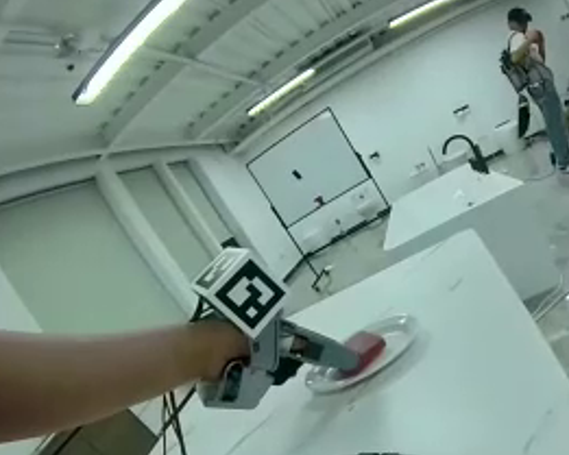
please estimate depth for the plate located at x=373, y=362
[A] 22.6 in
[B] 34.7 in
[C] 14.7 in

C

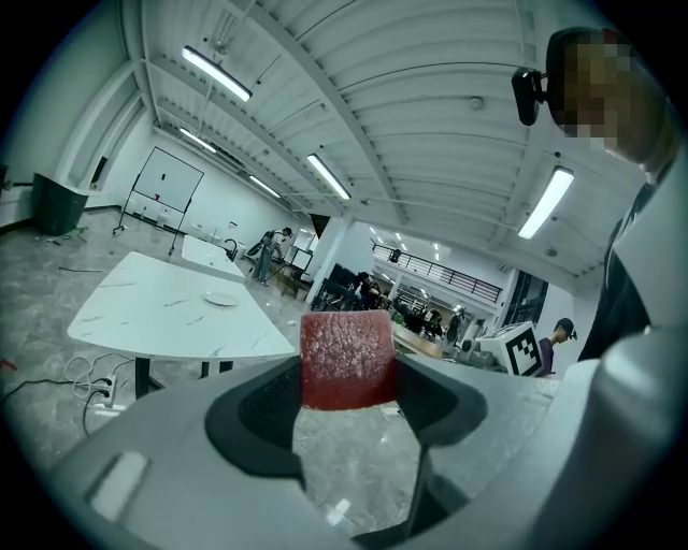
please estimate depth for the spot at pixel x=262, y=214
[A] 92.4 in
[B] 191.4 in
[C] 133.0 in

B

